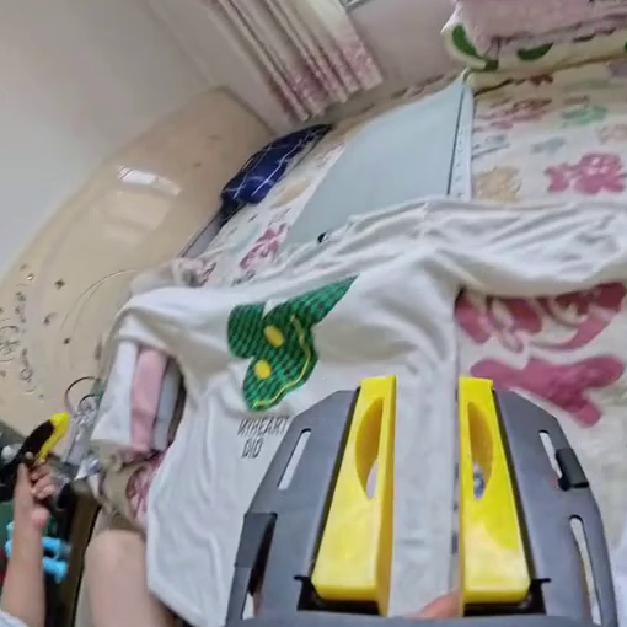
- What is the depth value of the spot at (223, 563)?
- It's about 63.0cm away.
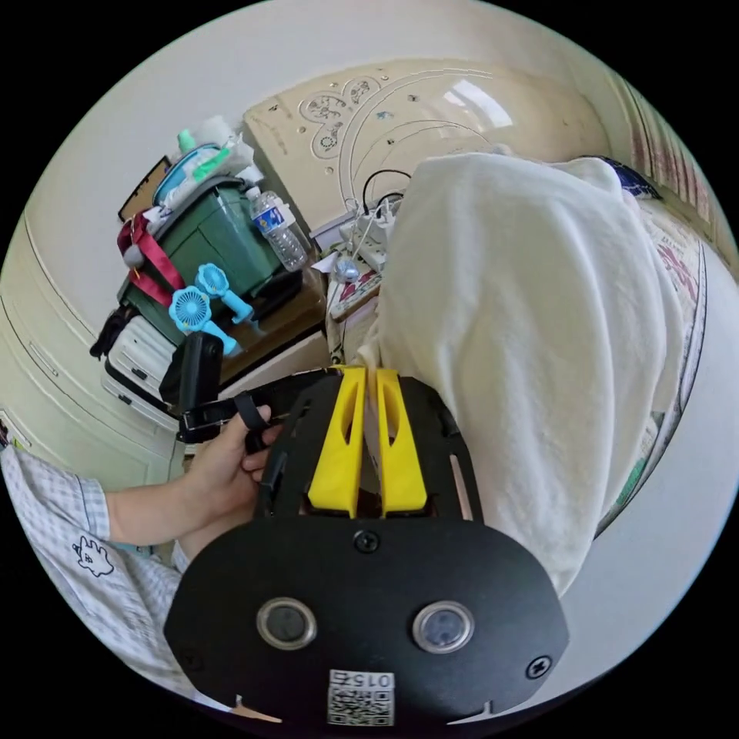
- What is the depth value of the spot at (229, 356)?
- It's about 65.2cm away.
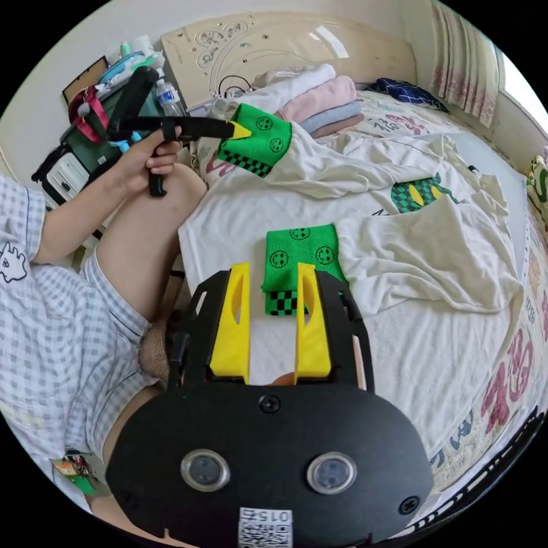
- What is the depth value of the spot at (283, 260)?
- It's about 32.7cm away.
